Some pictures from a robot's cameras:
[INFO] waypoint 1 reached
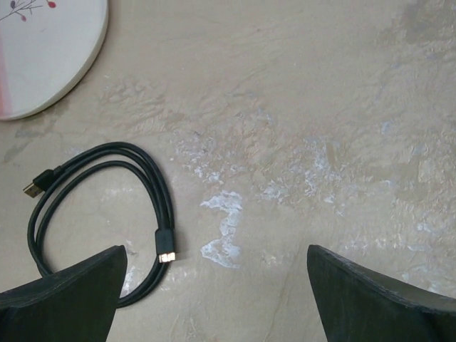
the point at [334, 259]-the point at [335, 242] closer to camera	point at [334, 259]
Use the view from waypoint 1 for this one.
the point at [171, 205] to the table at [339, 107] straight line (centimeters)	15.5
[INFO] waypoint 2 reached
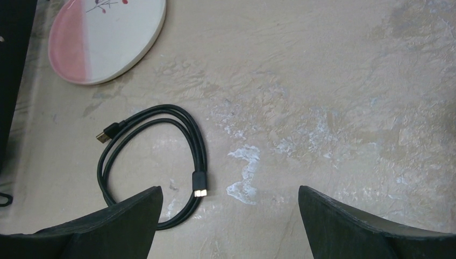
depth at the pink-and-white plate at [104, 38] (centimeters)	34.5
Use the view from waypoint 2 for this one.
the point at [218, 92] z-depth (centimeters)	27.3
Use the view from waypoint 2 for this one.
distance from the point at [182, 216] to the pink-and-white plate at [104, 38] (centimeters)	28.7
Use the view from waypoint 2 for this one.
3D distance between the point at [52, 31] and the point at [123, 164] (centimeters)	27.5
